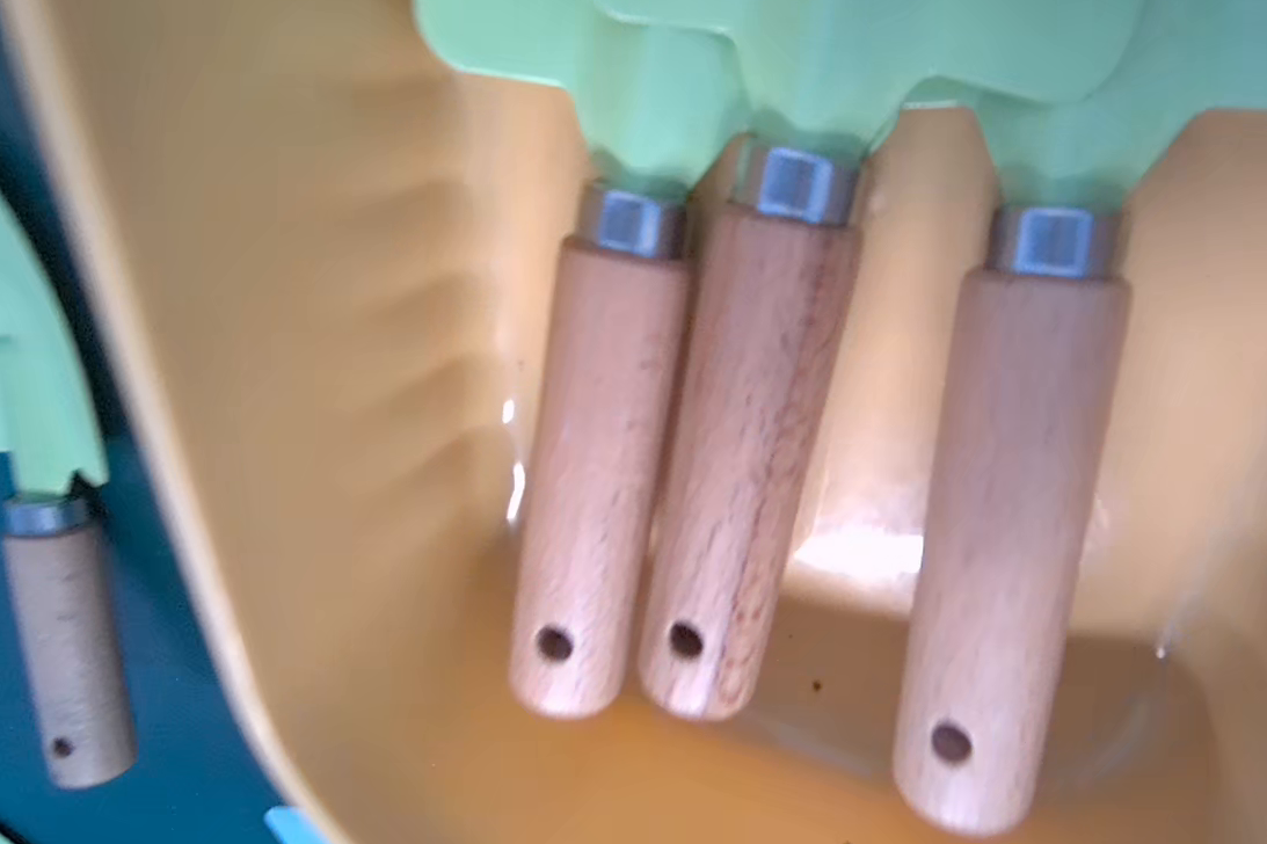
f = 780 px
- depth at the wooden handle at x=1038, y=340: 9.7 centimetres
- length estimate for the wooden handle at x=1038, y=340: 7.4 centimetres
